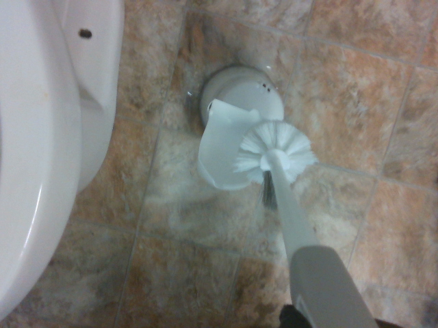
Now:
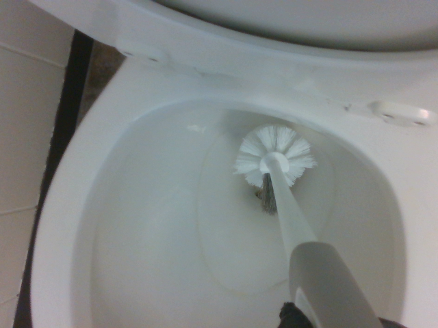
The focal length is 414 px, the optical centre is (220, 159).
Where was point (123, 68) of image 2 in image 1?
out of view
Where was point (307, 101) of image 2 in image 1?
out of view
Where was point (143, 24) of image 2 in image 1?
out of view
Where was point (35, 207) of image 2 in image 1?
out of view
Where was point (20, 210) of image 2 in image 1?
out of view
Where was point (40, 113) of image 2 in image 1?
out of view
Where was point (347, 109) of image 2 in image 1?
out of view
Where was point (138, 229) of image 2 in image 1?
out of view
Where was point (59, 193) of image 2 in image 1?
out of view
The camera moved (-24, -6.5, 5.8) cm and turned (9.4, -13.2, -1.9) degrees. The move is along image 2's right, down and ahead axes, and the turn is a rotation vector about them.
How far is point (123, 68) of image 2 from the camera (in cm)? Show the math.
In image 1: out of view, so can't triangulate
Depth by eye ≈ 34.3 cm
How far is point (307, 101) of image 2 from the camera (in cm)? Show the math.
In image 1: out of view, so can't triangulate
Depth by eye ≈ 31.2 cm
